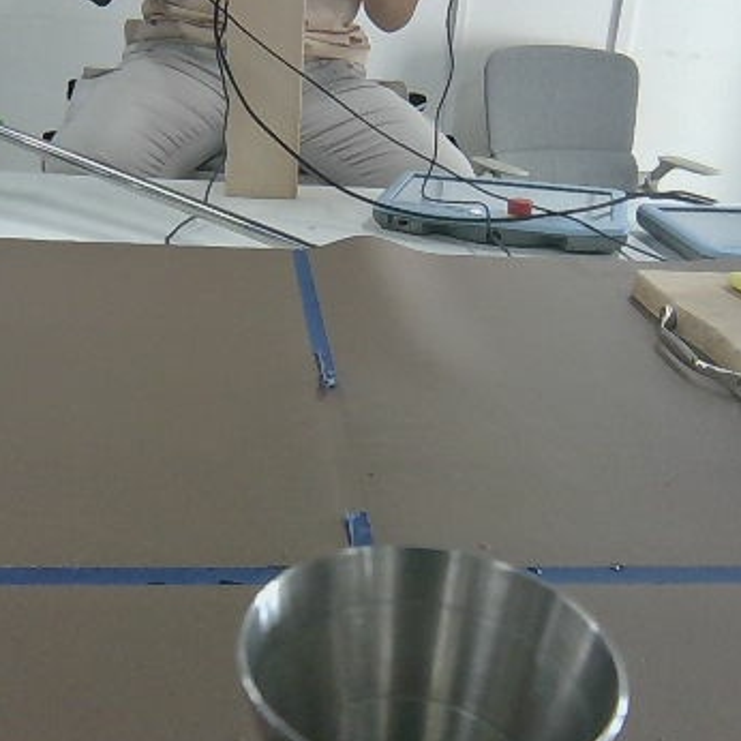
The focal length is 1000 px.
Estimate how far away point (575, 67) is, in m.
2.473
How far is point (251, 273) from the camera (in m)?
0.653
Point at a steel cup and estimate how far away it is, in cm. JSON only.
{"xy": [433, 692], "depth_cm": 14.7}
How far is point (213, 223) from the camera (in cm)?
102.7
